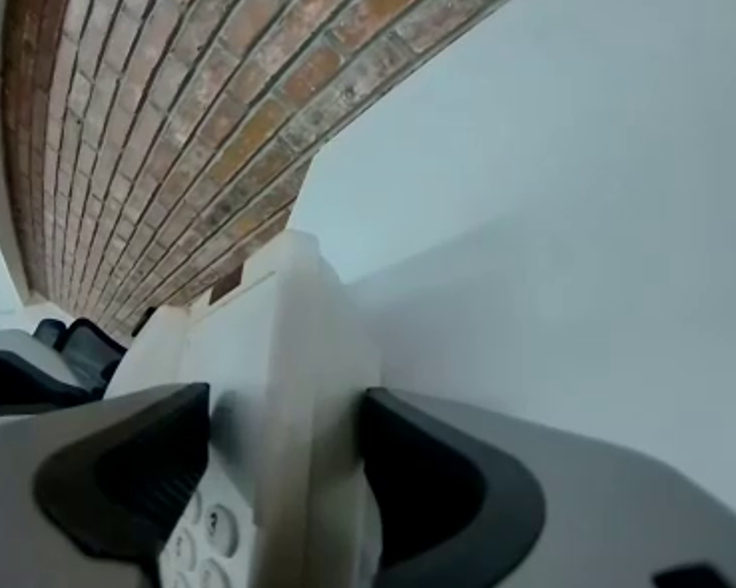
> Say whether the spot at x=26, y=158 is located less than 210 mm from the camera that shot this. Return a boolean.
false
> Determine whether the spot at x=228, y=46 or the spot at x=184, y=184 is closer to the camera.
the spot at x=228, y=46
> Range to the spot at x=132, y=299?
1083 mm
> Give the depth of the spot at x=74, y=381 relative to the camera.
118 mm
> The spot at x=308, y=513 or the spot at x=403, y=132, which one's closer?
the spot at x=308, y=513
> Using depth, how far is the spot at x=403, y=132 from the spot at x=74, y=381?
353 mm
